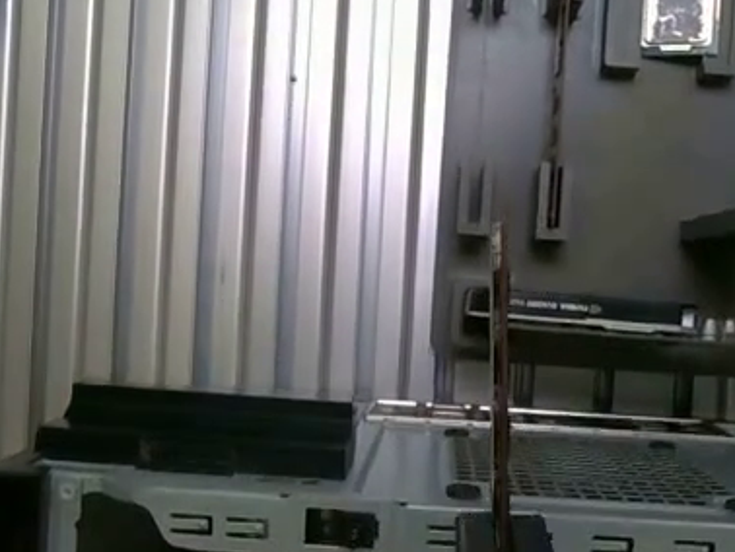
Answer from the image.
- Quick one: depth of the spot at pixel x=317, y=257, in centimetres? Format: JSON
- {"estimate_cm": 37.8}
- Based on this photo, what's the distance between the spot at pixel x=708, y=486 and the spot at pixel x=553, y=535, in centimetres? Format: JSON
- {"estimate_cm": 6.9}
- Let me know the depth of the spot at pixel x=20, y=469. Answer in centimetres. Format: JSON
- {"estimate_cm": 21.6}
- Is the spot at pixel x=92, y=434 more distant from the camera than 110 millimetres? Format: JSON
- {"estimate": true}
